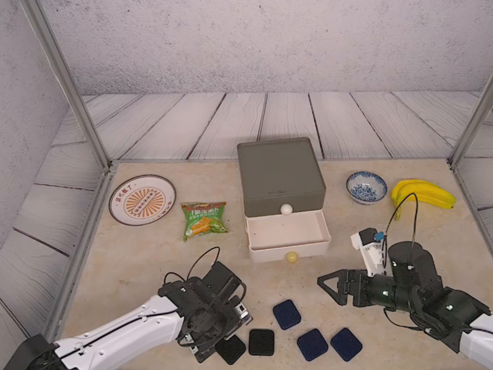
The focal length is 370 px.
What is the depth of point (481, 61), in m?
1.005
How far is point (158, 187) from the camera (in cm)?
116.2
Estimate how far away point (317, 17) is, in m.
0.916
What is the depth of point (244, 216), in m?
0.912
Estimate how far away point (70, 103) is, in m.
1.063
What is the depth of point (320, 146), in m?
1.235
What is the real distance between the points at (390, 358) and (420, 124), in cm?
70.5
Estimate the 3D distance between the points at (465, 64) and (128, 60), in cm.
91.9
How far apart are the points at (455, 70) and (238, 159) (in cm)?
65.2
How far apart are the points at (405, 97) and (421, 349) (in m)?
0.688
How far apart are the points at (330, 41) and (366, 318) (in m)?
0.708
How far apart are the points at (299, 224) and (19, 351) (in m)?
0.663
